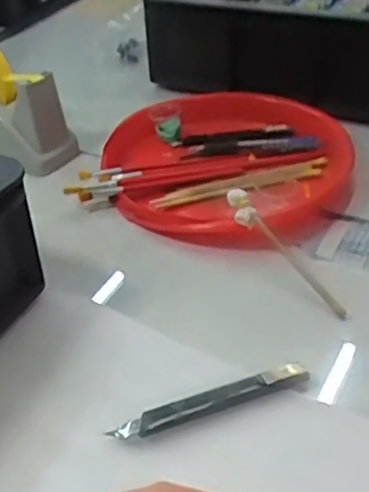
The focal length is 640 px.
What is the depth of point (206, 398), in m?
0.414
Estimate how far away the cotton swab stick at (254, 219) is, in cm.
53.8
